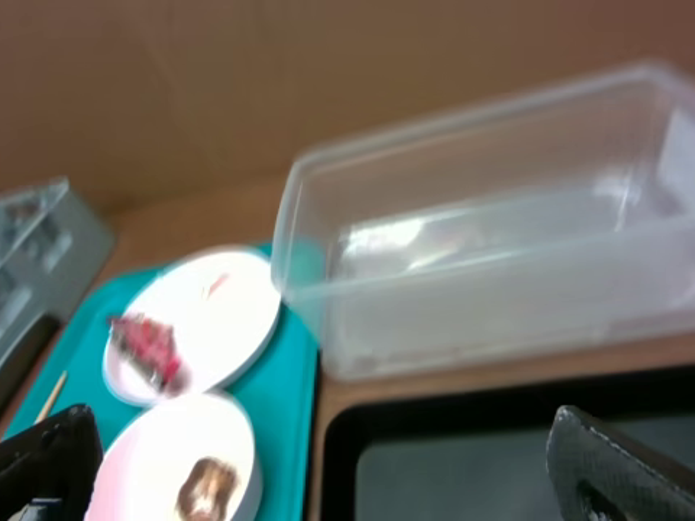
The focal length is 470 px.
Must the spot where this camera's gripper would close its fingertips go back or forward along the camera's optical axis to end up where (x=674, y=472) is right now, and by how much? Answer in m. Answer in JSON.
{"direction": "back", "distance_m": 0.026}

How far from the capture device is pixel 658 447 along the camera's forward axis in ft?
0.912

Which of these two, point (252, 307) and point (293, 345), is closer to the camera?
point (293, 345)

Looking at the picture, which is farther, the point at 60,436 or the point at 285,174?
the point at 285,174

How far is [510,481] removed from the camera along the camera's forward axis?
0.285m

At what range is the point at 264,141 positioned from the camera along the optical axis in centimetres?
63.6

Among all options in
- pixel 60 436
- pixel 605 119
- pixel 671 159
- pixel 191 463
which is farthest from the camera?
pixel 605 119

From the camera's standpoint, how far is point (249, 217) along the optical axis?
600mm

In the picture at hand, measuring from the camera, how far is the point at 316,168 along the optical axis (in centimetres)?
44.0

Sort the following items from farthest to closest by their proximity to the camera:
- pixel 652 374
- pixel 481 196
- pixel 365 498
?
pixel 481 196, pixel 365 498, pixel 652 374

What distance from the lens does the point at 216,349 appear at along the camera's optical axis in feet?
1.405

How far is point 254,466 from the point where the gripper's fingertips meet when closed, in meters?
0.229

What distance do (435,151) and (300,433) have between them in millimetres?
271

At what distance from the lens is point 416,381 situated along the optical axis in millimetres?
357

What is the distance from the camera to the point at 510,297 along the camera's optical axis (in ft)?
1.034

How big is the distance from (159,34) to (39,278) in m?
0.321

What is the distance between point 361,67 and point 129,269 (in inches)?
15.22

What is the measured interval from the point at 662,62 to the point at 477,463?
514 mm

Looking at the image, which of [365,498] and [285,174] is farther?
[285,174]

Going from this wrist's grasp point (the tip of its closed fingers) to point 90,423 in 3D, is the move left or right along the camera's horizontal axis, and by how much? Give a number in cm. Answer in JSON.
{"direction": "left", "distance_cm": 4.6}

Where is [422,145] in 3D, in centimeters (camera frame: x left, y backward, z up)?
(-6.7, -43.0, 10.5)

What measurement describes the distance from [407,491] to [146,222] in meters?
0.543

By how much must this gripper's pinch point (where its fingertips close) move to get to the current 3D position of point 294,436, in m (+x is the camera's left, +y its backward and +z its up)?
(0.034, -0.253, -0.096)

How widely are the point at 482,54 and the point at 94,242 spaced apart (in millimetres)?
547

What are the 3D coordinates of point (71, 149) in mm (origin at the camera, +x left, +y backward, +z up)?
(400, -656, 161)

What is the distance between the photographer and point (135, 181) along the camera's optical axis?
69.2 cm

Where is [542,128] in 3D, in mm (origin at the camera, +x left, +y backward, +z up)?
(-169, -417, 116)
